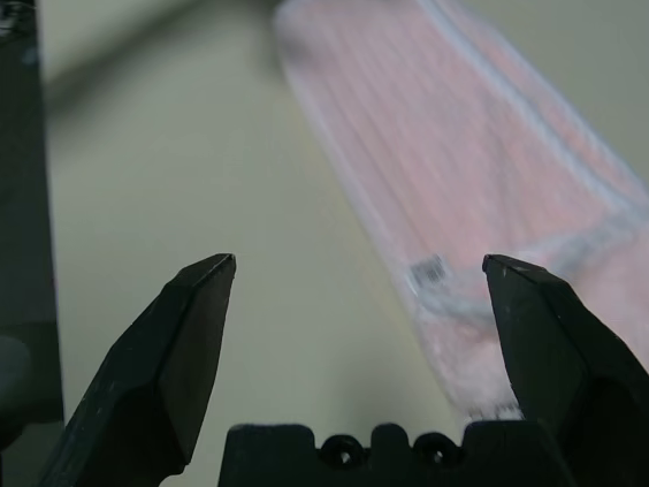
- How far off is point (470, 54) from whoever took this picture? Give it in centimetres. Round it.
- Roughly 28 centimetres.
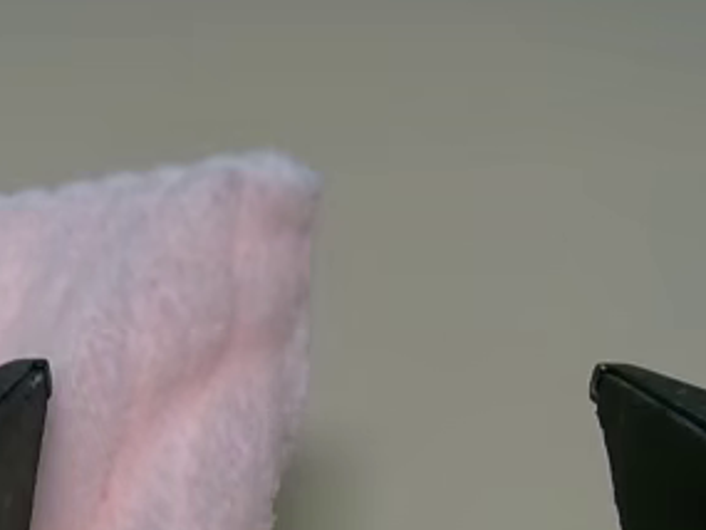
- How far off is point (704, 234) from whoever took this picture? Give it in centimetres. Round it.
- Roughly 36 centimetres.
